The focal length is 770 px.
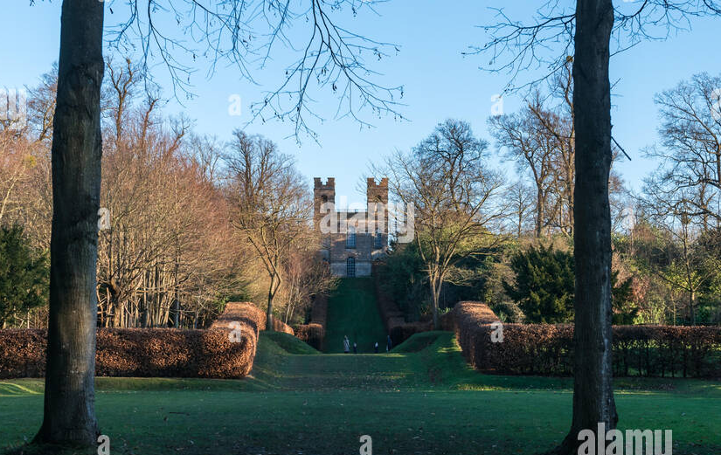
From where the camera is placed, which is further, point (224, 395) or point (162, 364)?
point (162, 364)

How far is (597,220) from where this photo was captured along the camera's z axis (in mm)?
9113

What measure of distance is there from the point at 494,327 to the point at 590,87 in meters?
17.2

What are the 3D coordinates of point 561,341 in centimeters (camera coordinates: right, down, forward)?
(676, 385, 2579)

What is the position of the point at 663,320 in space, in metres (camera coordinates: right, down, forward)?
(16.60, 5.13, 41.99)

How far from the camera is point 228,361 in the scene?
24592mm

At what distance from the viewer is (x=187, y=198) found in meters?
35.2

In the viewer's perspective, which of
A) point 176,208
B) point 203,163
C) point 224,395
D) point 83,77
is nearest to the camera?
point 83,77

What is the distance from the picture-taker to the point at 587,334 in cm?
913

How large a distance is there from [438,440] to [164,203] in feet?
80.7

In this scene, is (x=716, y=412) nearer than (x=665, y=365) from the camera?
Yes

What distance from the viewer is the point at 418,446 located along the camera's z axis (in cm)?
1027

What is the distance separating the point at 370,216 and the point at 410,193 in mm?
25588

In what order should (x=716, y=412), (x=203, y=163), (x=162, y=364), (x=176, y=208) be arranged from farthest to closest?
(x=203, y=163), (x=176, y=208), (x=162, y=364), (x=716, y=412)

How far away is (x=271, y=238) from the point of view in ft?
147

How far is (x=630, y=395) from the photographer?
2002cm

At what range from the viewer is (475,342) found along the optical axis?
27283 millimetres

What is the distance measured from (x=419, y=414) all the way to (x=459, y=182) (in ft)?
103

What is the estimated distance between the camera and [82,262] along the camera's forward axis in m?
8.70

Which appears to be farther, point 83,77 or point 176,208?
point 176,208

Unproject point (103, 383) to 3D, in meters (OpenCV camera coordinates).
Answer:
(-7.74, 4.72, 23.18)

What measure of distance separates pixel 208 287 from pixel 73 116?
93.9 feet

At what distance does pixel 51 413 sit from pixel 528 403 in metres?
10.7
